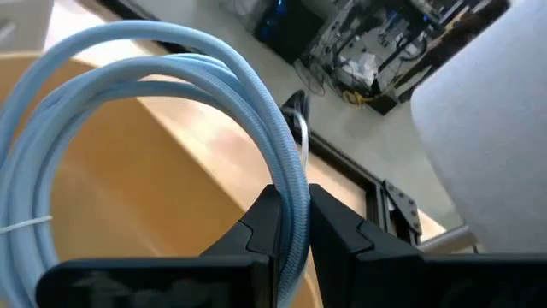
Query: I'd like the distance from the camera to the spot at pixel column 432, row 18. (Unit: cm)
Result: 282.3 cm.
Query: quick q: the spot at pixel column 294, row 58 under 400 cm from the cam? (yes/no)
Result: Yes.
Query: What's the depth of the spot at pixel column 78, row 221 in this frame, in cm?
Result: 17.9 cm.
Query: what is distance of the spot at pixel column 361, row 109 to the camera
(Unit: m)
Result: 3.141 m.
